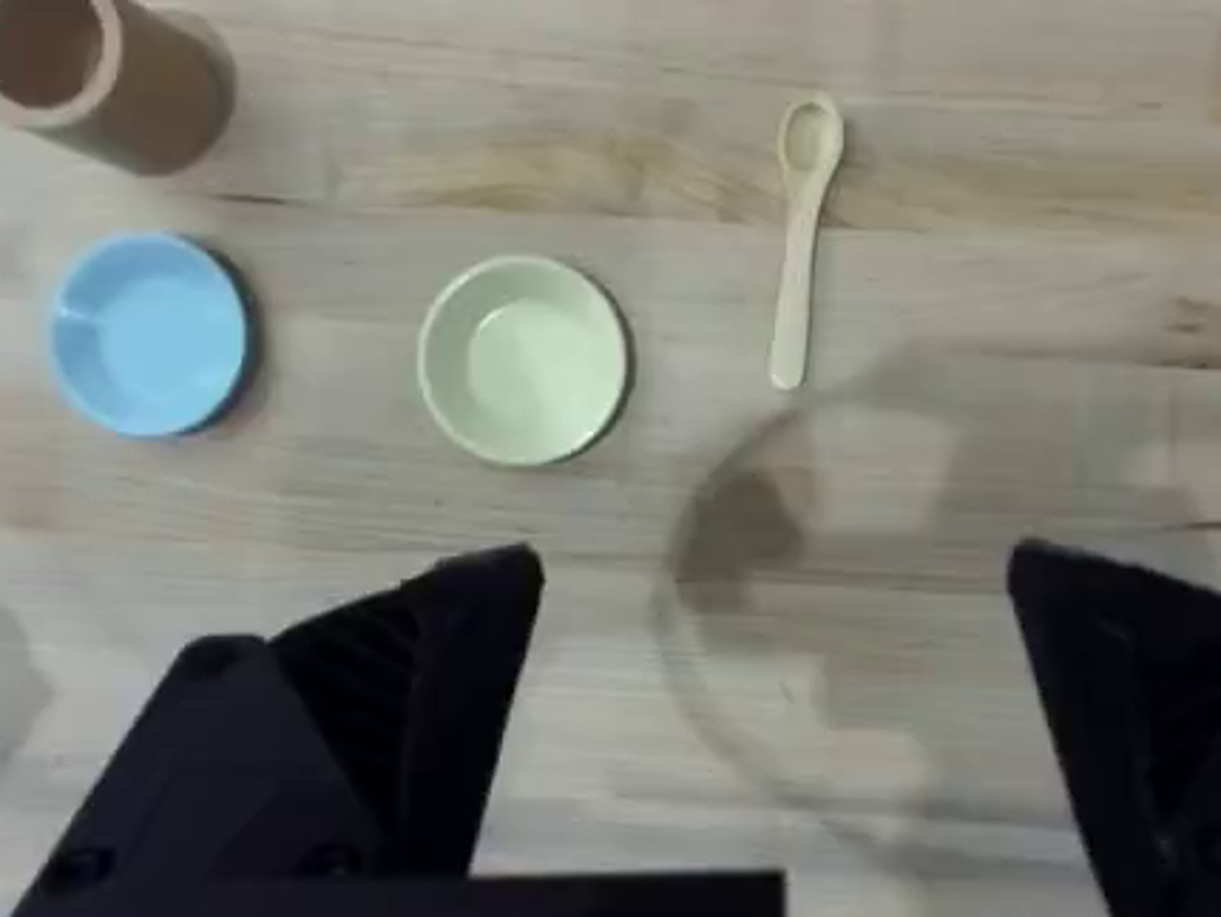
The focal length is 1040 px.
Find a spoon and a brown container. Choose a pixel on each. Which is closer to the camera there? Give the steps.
Spoon: at (813, 137), depth ≈ 39.0 cm
Brown container: at (100, 72), depth ≈ 34.9 cm
Comparison: 34.9 < 39.0
Answer: brown container
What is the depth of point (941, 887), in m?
0.402
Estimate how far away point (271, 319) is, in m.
0.407
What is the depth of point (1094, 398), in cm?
39.1
